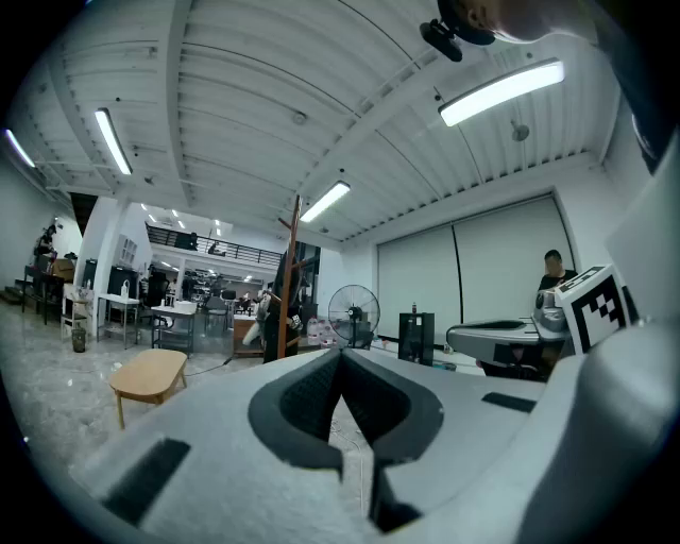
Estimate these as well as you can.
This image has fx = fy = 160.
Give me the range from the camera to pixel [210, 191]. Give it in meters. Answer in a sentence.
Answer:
Relative to the camera, pixel [210, 191] sits at a depth of 2.27 metres.
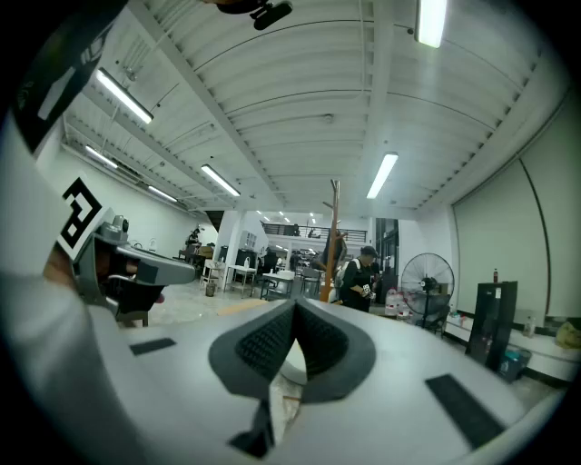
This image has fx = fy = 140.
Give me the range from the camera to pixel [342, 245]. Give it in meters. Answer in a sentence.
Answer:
Relative to the camera, pixel [342, 245] sits at a depth of 0.78 metres.
